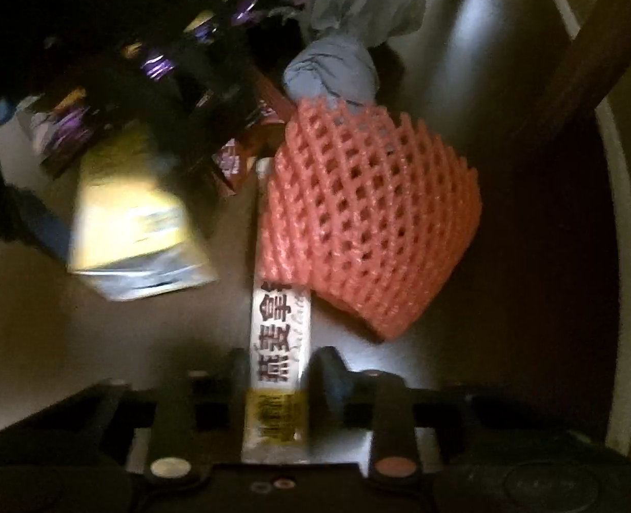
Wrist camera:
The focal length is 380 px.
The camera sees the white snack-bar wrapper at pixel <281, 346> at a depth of 0.152 m.
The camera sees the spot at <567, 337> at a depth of 0.183 m.
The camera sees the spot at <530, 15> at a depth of 0.286 m.
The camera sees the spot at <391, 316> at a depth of 0.156 m.
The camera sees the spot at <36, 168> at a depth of 0.195 m.
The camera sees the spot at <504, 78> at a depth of 0.244 m.
